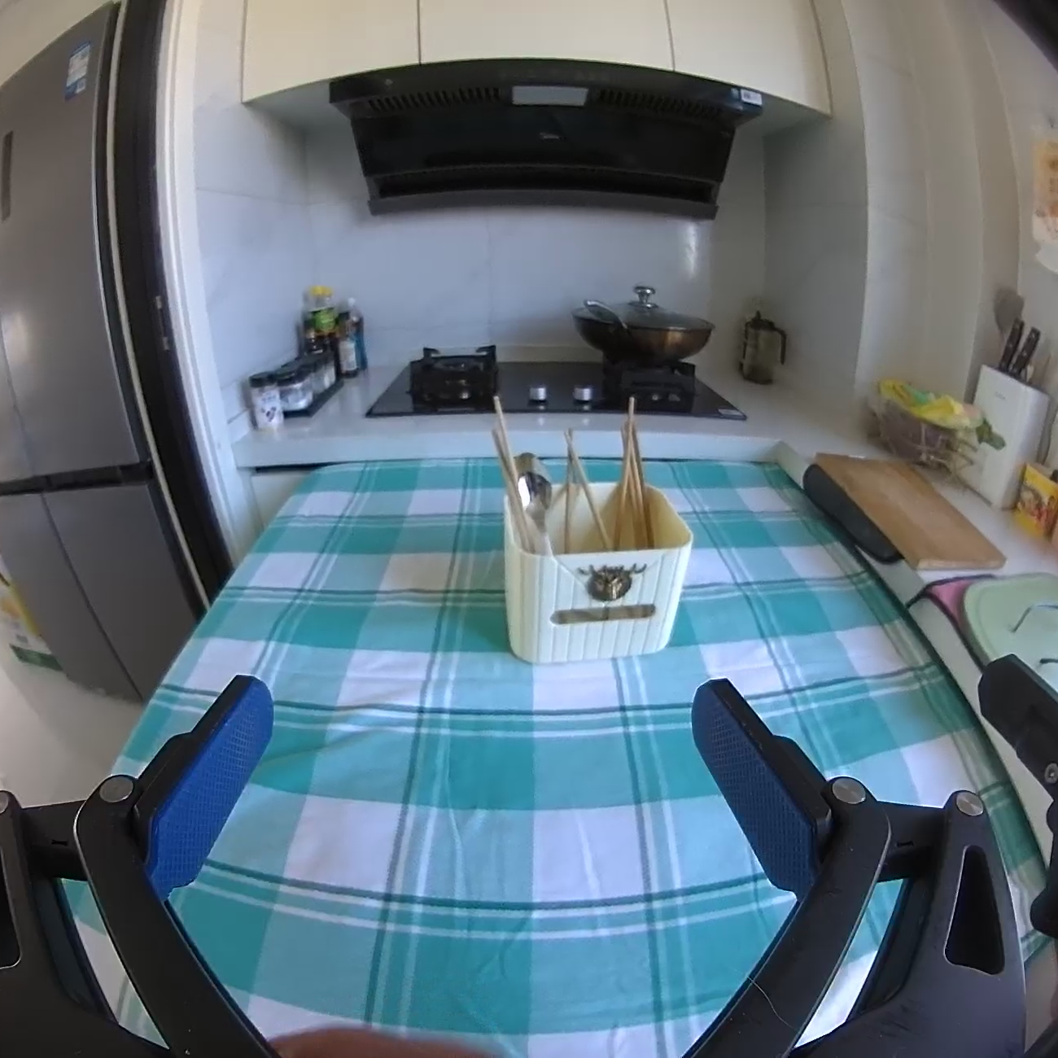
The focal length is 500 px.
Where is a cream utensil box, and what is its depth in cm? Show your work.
Location: (589, 604)
Endpoints: (505, 586), (686, 565)
Size in pixels = √((686 - 505)² + (586 - 565)²) = 182 px
Physical size ≈ 16.2 cm
Distance from the camera = focal length × physical size / size in pixels = 500 × 16.2 / 182 = 44.5 cm
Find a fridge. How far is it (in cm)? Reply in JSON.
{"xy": [60, 373], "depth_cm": 73.7}
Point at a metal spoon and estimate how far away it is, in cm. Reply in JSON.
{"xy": [535, 483], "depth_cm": 49.4}
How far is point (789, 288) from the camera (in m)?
1.003
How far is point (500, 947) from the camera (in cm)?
24.5
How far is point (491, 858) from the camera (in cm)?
30.6
